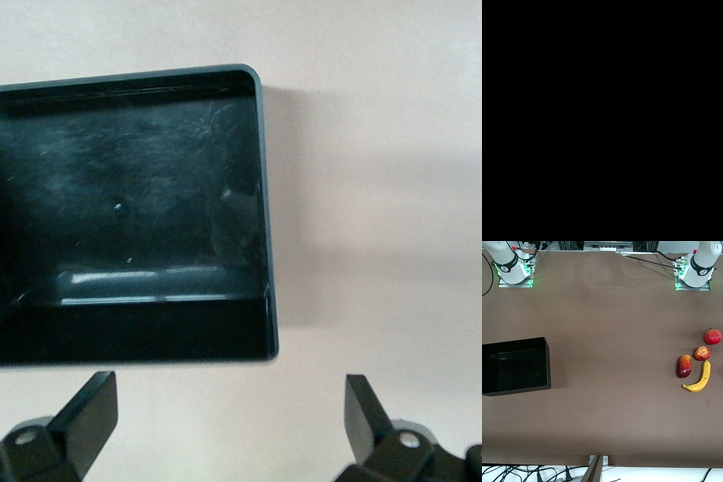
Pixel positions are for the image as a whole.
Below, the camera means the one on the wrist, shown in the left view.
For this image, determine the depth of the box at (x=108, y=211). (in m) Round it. about 0.42 metres
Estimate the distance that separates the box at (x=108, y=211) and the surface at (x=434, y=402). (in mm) about 446 millimetres
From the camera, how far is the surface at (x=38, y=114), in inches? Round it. about 15 inches
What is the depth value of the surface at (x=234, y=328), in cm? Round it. about 39 centimetres
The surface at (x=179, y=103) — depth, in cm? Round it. about 37 centimetres
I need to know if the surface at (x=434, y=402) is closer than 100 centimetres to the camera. yes
